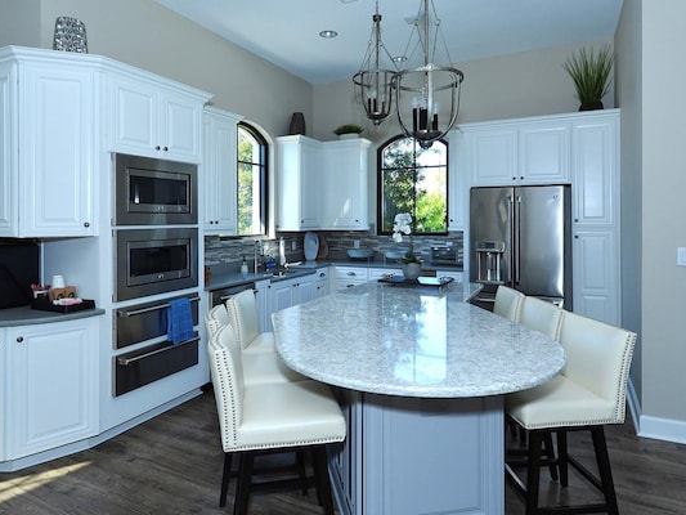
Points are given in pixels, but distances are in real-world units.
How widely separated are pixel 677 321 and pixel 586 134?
6.56 ft

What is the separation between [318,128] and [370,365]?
211 inches

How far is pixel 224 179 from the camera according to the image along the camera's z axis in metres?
4.46

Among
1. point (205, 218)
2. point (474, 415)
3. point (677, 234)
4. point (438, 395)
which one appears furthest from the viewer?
point (205, 218)

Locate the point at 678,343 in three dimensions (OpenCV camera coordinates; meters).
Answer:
(2.16, 0.55, 3.16)

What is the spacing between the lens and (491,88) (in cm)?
549

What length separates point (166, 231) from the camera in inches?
138

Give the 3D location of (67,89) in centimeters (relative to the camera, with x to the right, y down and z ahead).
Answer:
(-163, -100, 294)

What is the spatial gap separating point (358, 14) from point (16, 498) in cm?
425

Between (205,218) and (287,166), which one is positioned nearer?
(205,218)

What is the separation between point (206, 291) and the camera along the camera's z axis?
156 inches

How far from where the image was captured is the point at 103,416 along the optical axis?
3.10 m

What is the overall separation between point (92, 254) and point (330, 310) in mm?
1603

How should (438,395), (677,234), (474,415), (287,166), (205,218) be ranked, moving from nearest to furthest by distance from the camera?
1. (438,395)
2. (474,415)
3. (677,234)
4. (205,218)
5. (287,166)

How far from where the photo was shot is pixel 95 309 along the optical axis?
3.06 m

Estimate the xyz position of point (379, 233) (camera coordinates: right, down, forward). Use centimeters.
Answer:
(46, -30, 626)

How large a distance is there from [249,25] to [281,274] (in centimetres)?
239

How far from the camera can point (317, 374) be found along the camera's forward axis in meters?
1.59

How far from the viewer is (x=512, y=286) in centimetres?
463

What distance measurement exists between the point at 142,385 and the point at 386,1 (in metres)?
3.55

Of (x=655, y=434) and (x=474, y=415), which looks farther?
(x=655, y=434)

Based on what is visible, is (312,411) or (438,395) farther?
(312,411)

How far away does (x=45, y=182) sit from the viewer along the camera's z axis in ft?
9.54
